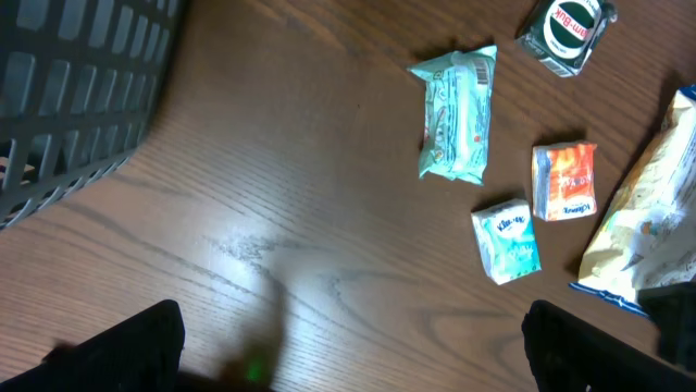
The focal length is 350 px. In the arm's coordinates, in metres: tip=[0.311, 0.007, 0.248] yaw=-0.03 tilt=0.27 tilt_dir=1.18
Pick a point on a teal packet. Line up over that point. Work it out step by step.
Teal packet: at (455, 74)
Going straight down, the gripper lands at: (323, 178)
Offset right in the picture: about 0.111 m
Offset up in the picture: about 0.095 m
Picture right, in the arm's axes = (cos(yaw), sin(yaw)) = (cos(-0.03), sin(-0.03)) = (1.000, -0.030)
Picture up, in the arm's axes = (-sin(yaw), cos(yaw)) = (0.030, 1.000)
Move = offset right * picture right + offset up * picture up = 0.111 * (1.000, -0.030) + 0.095 * (0.030, 1.000) = (0.114, 0.092) m
Goal = tip + move = (0.311, 0.007) + (0.114, 0.092) = (0.425, 0.099) m
Length of the move = sqrt(0.114^2 + 0.092^2) = 0.146 m
Lined up before moving (within 0.02 m)? 0.146 >= 0.02, so no
